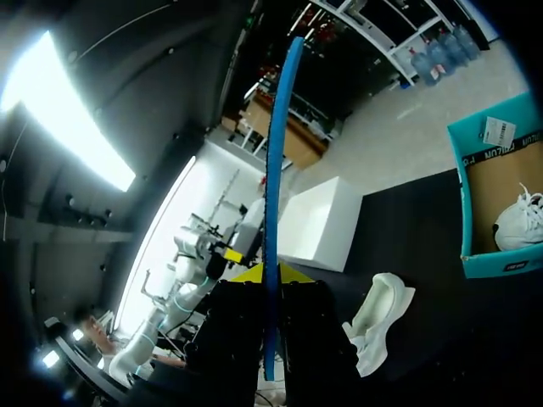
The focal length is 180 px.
nearer the camera? the spot at pixel <144, 246> or the spot at pixel <368, 331>
Answer: The spot at pixel <368, 331>.
Estimate the camera's range to the spot at pixel <135, 181>. Use feet.
Answer: 11.5 feet.
What's the camera depth reading for the spot at pixel <243, 228>? Use feet.
Answer: 7.5 feet.
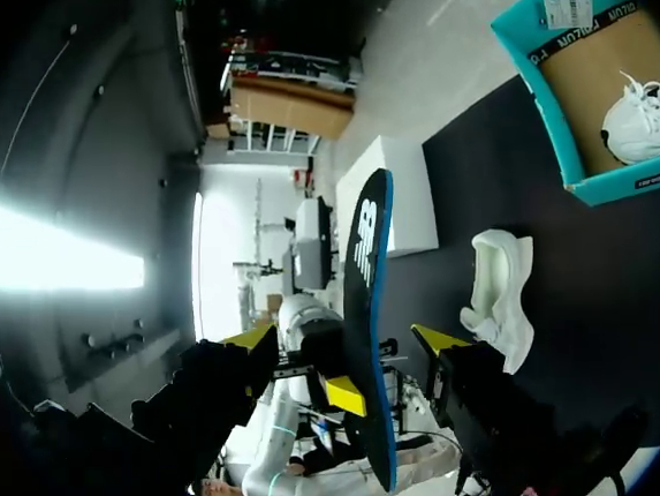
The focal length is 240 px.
nearer the camera? the spot at pixel <358, 119> or the spot at pixel <161, 288>
Answer: The spot at pixel <358, 119>.
Estimate the camera's range to the spot at pixel <152, 222>. Use feet.
Answer: 12.4 feet.
What's the camera depth reading for the spot at pixel <305, 263>? Use feet.
Answer: 7.3 feet.
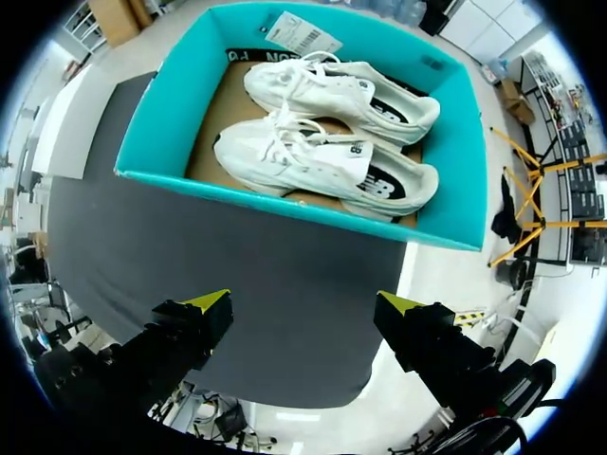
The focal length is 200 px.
nearer the camera? the spot at pixel <303, 283> or the spot at pixel <277, 177>
Answer: The spot at pixel <277, 177>.
Estimate the camera's range to the spot at pixel <333, 172>. Use feet.
Answer: 0.6 feet.
What's the camera depth reading for the spot at pixel <248, 226>? Use feet.
Answer: 1.0 feet.
